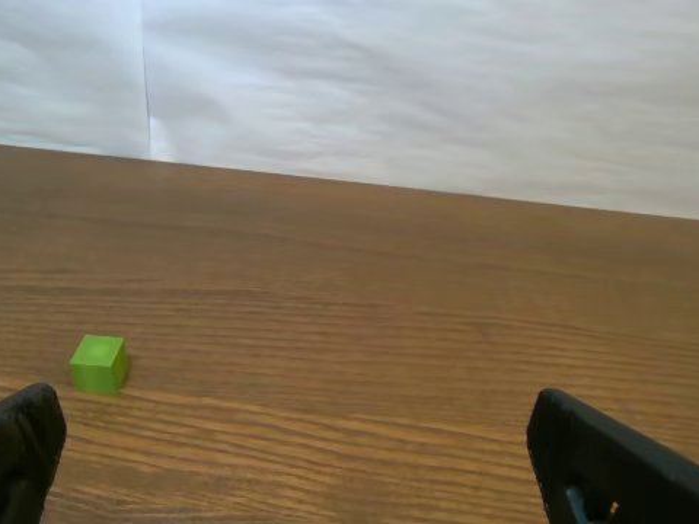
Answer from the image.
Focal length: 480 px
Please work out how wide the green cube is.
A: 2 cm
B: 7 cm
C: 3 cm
C
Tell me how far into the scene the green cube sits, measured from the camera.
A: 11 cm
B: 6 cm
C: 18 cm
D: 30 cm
D
